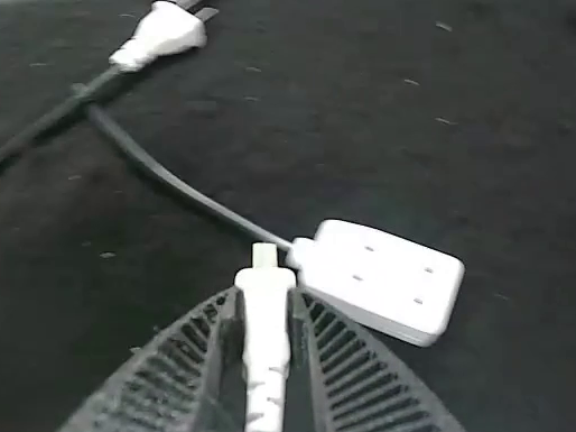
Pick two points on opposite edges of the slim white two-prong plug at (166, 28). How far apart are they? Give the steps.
Real span ≈ 4.8 cm
Opposite edges: (121, 46), (216, 10)
Span in the image = √((216 − 121)² + (46 − 10)²) = 102 px
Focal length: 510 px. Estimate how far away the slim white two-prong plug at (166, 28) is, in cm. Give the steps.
Depth = focal length × real span ÷ span in the image = 510 × 4.8 ÷ 102 = 24.0 cm
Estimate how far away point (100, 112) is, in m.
0.22
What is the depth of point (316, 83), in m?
0.23
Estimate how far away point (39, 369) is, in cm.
17.1
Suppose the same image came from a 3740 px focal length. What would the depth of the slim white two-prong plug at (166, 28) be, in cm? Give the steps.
Depth = focal length × real span ÷ span in the image = 3740 × 4.8 ÷ 102 = 176.0 cm
